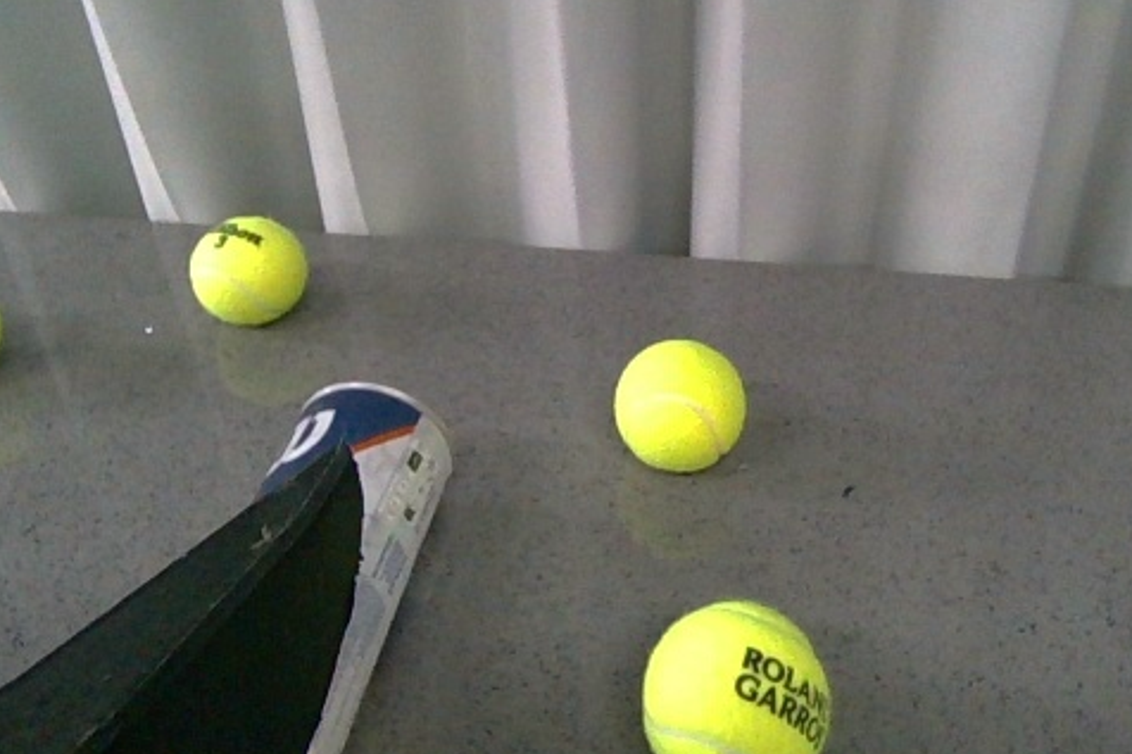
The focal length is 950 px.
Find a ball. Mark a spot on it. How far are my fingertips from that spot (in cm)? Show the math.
Where the fingertips would meet: at (739, 479), depth ~ 10.0 cm
Ball: at (736, 683), depth ~ 30.9 cm
Forward = object depth - fingertip depth = 30.9 - 10.0 = 20.9 cm
Right of the fingertips ~ 1.5 cm
Down from the fingertips ~ 11.4 cm
Straight-line distance = sqrt(forward**2 + right**2 + down**2) = sqrt(20.9**2 + 1.5**2 + 11.4**2) = 23.9 cm
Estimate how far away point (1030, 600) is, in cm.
42.5
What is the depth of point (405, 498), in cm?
40.5
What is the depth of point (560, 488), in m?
0.485
